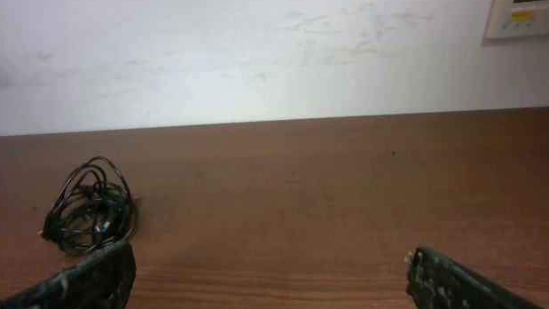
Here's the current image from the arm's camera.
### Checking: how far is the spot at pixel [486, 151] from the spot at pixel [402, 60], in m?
0.227

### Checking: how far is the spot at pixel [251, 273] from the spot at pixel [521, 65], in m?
0.636

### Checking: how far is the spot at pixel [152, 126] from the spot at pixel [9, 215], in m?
0.308

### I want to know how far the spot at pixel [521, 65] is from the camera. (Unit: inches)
21.6

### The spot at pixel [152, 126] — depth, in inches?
26.1

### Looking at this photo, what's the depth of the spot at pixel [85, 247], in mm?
340

